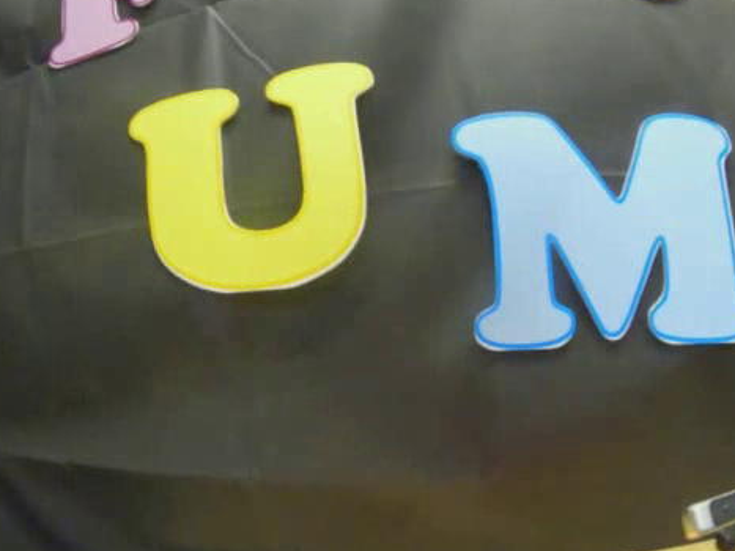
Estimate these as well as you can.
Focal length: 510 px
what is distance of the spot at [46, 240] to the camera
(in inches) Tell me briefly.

About 28 inches from the camera.

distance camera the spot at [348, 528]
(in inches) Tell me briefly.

Approximately 24 inches.

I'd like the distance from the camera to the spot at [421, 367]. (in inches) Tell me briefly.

Looks like 25 inches.

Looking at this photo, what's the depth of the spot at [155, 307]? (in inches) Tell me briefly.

Somewhere near 27 inches.

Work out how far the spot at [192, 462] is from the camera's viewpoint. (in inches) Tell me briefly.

Roughly 25 inches from the viewpoint.

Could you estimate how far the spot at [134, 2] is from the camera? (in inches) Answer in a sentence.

The spot at [134, 2] sits about 30 inches away.

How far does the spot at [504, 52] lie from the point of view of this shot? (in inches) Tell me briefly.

About 26 inches.

